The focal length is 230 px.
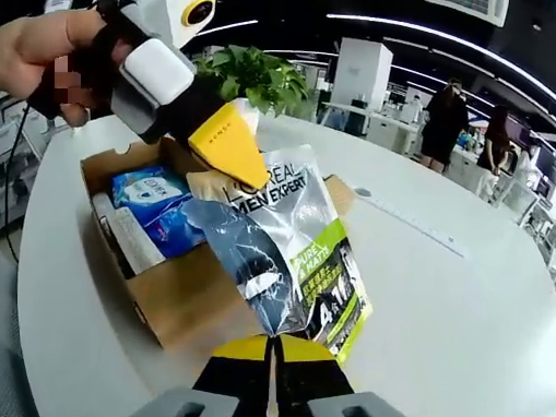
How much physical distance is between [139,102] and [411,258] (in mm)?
360

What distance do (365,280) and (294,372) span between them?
0.21 meters

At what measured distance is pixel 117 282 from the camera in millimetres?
196

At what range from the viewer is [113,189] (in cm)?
28.7

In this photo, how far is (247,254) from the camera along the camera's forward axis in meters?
0.11

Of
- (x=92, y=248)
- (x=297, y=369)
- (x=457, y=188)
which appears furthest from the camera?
(x=457, y=188)

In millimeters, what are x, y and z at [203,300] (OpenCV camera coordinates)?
(-57, 71, 161)

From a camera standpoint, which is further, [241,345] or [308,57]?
[308,57]

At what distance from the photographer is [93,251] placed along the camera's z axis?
223 millimetres

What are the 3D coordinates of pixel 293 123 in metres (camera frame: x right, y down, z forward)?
(0.073, -0.400, 1.036)

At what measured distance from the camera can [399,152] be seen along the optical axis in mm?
2980

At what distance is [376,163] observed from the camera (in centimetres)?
69.3

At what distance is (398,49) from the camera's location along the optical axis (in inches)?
166.37

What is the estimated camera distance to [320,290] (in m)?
0.13

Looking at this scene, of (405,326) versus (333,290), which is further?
(405,326)

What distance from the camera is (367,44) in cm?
418.5

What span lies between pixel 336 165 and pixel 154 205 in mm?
470

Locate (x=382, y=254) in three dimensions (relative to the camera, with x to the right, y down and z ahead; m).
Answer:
(0.149, 0.063, 0.298)

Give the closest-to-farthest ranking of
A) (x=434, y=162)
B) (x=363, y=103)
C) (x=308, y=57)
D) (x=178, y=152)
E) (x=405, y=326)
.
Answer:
(x=405, y=326) → (x=178, y=152) → (x=434, y=162) → (x=363, y=103) → (x=308, y=57)

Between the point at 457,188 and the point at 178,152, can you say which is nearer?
the point at 178,152

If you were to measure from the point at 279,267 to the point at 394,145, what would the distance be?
328.7cm

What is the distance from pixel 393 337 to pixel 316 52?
677.0 centimetres

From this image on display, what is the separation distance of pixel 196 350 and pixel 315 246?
0.434 feet
